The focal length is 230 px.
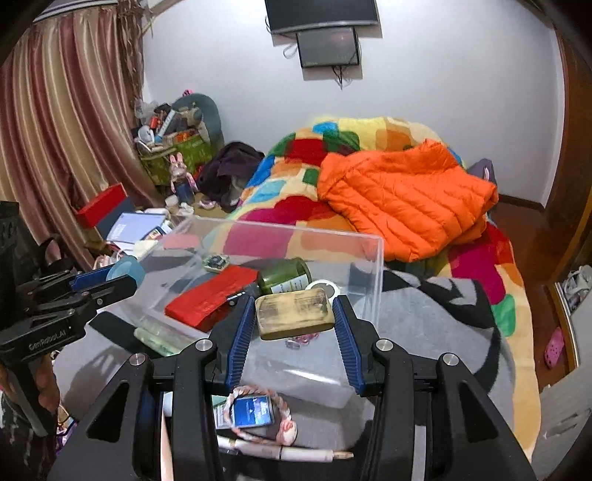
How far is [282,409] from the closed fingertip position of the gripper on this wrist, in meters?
0.10

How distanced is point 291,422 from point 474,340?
202 mm

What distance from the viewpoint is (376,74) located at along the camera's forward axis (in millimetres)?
1158

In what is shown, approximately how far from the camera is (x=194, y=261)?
0.32m

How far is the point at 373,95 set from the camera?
127.0 centimetres

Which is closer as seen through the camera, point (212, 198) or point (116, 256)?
point (116, 256)

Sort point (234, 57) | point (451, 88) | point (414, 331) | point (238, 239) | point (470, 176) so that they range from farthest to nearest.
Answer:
1. point (234, 57)
2. point (451, 88)
3. point (470, 176)
4. point (238, 239)
5. point (414, 331)

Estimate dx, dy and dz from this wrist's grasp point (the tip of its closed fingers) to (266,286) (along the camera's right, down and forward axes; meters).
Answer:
(-0.026, 0.006, 0.105)

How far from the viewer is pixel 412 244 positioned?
39.8 centimetres

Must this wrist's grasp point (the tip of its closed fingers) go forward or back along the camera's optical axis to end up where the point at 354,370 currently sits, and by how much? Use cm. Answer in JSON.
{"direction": "back", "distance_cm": 5.9}

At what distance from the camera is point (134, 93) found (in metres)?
1.38

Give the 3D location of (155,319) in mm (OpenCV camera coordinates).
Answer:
(-117, 64, 165)

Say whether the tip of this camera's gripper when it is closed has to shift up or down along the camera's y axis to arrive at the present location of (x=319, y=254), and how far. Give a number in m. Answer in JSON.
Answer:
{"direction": "up", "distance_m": 0.027}

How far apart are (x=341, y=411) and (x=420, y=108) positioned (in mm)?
1768

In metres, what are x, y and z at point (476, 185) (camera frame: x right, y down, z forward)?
(0.416, -0.134, 0.376)

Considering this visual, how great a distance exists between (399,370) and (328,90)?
1.73 m

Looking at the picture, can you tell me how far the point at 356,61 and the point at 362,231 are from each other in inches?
53.66

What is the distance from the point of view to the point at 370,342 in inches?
3.08

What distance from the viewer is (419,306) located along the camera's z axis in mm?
215

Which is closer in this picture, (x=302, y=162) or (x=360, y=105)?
(x=302, y=162)

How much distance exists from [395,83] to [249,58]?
3.524 ft

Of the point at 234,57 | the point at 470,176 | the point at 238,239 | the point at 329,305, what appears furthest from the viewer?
the point at 234,57

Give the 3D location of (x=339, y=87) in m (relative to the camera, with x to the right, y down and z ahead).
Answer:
(0.337, -1.113, 1.300)

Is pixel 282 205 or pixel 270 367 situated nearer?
pixel 270 367

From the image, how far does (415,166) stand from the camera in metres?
0.52

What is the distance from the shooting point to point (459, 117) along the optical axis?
112.9 centimetres

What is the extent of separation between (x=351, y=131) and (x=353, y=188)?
1.269 ft
